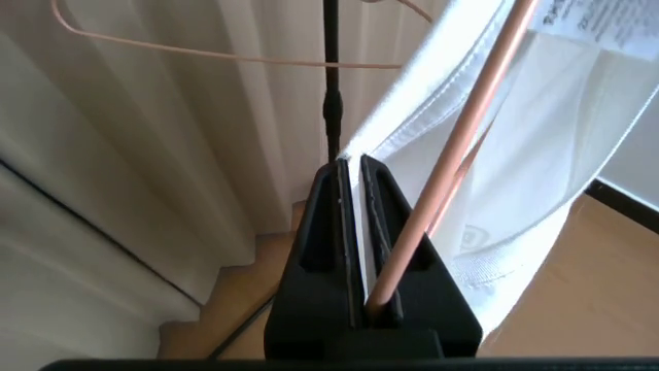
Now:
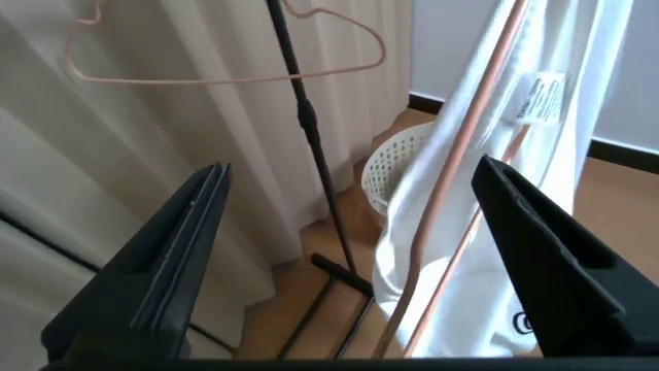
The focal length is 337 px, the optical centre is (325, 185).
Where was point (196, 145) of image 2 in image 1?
[207, 102]
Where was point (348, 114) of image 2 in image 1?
[371, 101]
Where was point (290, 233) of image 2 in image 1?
[282, 204]
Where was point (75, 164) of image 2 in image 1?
[72, 97]
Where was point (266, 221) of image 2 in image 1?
[261, 191]
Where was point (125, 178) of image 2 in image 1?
[124, 123]
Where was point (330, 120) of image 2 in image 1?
[351, 103]
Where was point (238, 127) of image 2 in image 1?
[255, 92]
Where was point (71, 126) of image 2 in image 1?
[74, 56]
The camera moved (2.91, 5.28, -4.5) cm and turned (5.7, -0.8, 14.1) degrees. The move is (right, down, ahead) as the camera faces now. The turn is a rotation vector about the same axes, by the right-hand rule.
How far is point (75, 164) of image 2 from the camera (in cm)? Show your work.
Match in image 1: (72, 97)
Lens distortion: small
With the camera's turn undone = (72, 97) rotated by (-5.7, 0.8, -14.1) degrees = (73, 194)
Shift in y = 194 - 164 = 30 px
Pixels from centre = 194 - 185 = 9 px
Depth = (focal length * move down - pixels from centre * move ahead) / shift = (337 * 5.28 - 9 * (-4.5)) / 30 = (1779.36 - (-40.5)) / 30 = 1819.86 / 30 = 60.7 cm
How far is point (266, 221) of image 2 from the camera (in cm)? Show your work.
Match in image 1: (261, 191)
Lens distortion: small
With the camera's turn undone = (261, 191) rotated by (-5.7, 0.8, -14.1) degrees = (273, 239)
Shift in y = 239 - 221 = 18 px
Pixels from centre = 239 - 185 = 54 px
Depth = (focal length * move down - pixels from centre * move ahead) / shift = (337 * 5.28 - 54 * (-4.5)) / 18 = (1779.36 - (-243)) / 18 = 2022.36 / 18 = 112.4 cm
